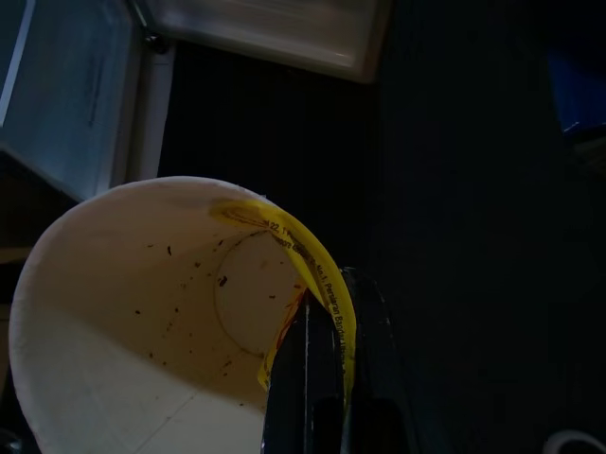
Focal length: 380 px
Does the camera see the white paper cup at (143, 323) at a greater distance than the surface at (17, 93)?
no
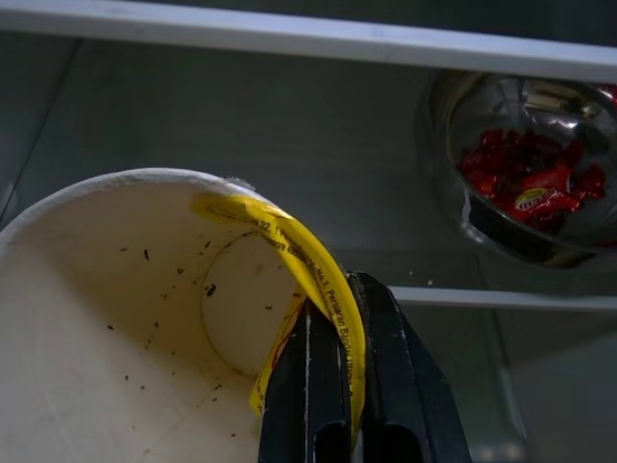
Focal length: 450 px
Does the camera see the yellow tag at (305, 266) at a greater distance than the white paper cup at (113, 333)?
no
